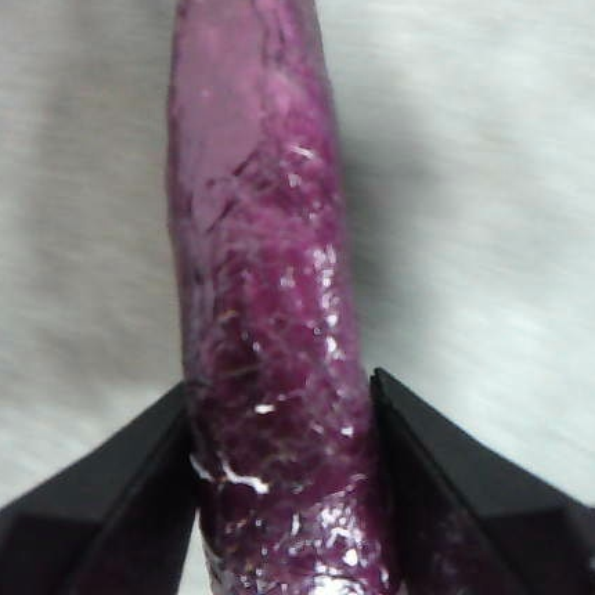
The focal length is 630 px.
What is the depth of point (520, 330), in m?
0.15
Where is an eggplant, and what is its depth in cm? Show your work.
Pixel: (260, 277)
Edges: (178, 278), (345, 255)
Span in the image = sqrt((345 - 178)**2 + (278 - 255)**2) = 169 px
Actual span ~ 2.6 cm
Depth = focal length * actual span / span in the image = 630 * 2.6 / 169 = 9.7 cm
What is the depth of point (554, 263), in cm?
15.1
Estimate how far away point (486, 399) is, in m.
0.15
